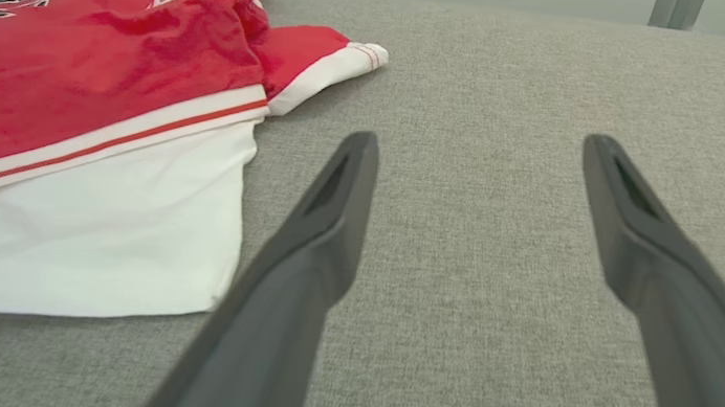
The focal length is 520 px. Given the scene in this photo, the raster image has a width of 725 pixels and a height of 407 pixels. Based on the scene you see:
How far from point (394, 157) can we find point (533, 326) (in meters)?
0.11

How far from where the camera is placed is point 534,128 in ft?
0.90

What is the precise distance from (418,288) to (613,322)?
7.8cm

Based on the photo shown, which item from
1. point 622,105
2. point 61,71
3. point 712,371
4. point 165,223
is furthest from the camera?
point 622,105

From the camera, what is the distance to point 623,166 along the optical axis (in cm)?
8.8

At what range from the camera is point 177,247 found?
218 millimetres

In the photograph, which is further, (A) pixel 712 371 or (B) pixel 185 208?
(B) pixel 185 208

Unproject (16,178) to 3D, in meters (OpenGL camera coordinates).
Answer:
(-0.147, 0.012, -0.245)

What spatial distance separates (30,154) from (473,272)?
0.20 metres

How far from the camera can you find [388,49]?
1.110ft

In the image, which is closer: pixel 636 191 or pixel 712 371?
pixel 712 371

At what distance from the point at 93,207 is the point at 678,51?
0.40m

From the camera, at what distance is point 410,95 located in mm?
298

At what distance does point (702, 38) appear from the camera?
38.4 centimetres

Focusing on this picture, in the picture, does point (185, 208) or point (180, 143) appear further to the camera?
point (180, 143)

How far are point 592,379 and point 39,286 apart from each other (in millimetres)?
201

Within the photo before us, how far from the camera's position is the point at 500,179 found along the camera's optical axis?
0.25 meters

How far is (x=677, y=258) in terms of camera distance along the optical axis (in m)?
0.07

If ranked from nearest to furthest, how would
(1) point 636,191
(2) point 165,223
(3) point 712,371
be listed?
(3) point 712,371, (1) point 636,191, (2) point 165,223

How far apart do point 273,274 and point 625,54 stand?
35.7cm

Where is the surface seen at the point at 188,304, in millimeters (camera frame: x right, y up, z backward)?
(-62, -36, -208)

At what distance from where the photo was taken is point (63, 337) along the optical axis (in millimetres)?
209

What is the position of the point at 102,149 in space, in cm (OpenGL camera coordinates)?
(-12.1, 2.7, -26.2)
